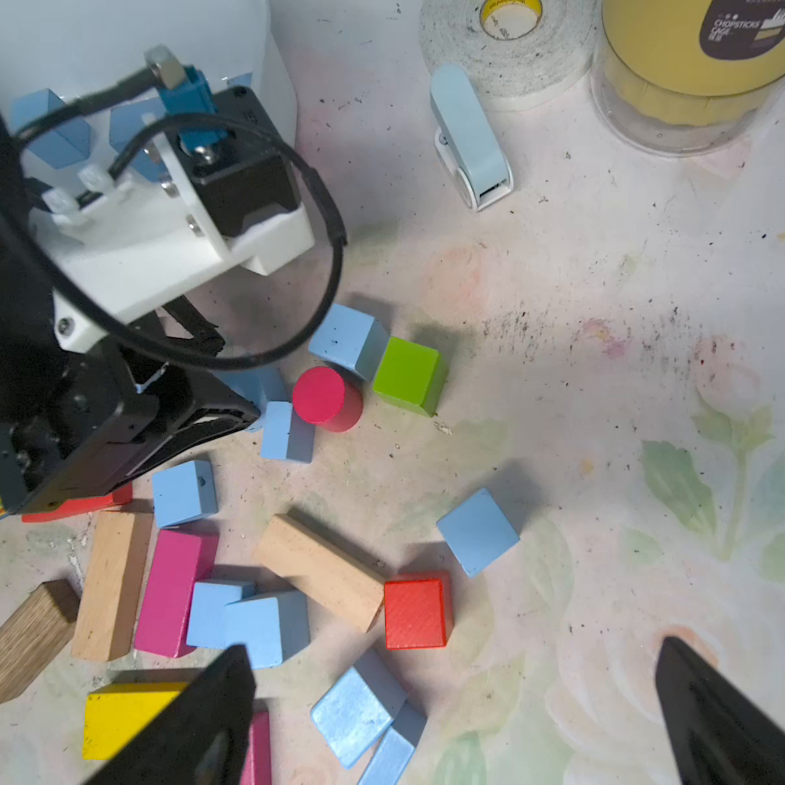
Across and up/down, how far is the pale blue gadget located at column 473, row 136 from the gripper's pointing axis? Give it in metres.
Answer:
It's 0.014 metres right and 0.104 metres up.
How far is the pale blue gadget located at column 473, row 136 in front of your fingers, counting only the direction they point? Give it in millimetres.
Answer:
224 millimetres from the fingertips.
